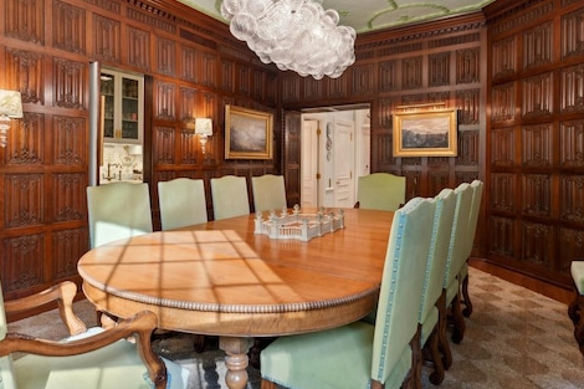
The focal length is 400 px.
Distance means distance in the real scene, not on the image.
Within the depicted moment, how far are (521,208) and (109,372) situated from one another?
15.3 feet

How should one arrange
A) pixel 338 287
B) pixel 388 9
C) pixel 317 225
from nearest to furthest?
pixel 338 287 < pixel 317 225 < pixel 388 9

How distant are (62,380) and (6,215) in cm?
248

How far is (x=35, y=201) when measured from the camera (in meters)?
3.33

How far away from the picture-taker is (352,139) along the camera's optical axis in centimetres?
953

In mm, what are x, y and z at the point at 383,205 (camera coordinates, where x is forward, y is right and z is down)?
(4795, 1070, 121)

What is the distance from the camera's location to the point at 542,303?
3767 mm

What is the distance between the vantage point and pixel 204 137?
4.99 m

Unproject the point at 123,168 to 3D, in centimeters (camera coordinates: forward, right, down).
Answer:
(466, -202, -32)

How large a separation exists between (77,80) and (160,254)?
2450 millimetres

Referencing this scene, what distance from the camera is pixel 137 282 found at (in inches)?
62.5

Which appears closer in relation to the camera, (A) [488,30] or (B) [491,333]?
(B) [491,333]

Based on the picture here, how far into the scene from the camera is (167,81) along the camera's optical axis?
447 cm

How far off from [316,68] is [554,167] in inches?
111

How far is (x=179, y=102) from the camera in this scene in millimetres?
4651

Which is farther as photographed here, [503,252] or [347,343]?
[503,252]

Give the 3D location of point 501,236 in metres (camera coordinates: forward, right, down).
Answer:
(4.96, 2.50, 0.49)

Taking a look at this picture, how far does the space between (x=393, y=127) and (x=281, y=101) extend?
1.87 metres

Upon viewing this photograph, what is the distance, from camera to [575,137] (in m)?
4.03

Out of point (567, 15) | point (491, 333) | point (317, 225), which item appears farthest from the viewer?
point (567, 15)

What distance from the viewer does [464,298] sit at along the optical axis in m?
3.45

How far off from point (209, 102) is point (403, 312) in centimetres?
421

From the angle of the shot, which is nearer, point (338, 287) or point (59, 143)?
point (338, 287)
